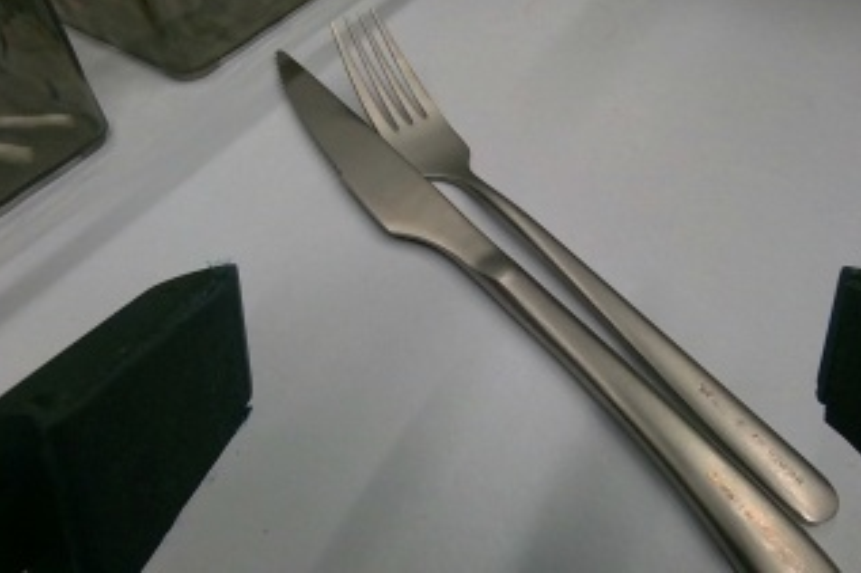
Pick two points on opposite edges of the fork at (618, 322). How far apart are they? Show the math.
Physical span: about 22.3 cm
Edges: (332, 26), (811, 522)
Apparent span = sqrt((811 - 332)^2 + (522 - 26)^2) = 690 px
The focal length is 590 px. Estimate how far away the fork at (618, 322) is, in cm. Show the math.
Distance from the camera = focal length * physical span / apparent span = 590 * 22.3 / 690 = 19.1 cm
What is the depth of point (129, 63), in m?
0.21
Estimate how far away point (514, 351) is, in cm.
15.4
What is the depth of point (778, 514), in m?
0.13
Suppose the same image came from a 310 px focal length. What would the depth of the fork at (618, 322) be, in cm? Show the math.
Distance from the camera = focal length * physical span / apparent span = 310 * 22.3 / 690 = 10.0 cm
